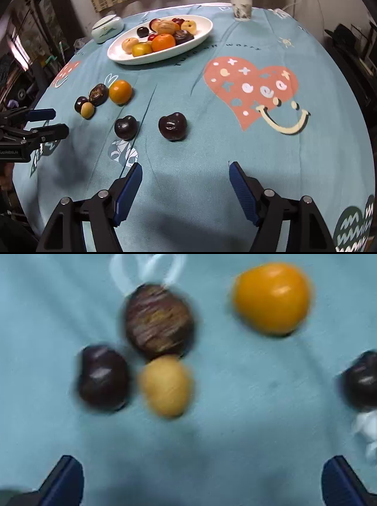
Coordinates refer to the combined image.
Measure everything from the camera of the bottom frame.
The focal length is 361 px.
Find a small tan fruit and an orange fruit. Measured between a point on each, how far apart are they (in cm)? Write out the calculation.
Small tan fruit: pixel (167, 386), depth ≈ 16.3 cm
Orange fruit: pixel (272, 298), depth ≈ 17.7 cm
Gap in the image plane ≈ 6.6 cm
Depth gap = 17.7 - 16.3 = 1.4 cm
Straight-line distance = √(gap in the image plane² + depth gap²) = √(6.6² + 1.4²) = 6.7 cm
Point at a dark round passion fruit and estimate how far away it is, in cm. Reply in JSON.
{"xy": [159, 319], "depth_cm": 17.8}
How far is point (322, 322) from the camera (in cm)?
20.2
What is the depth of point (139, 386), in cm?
18.1
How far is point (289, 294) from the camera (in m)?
0.176
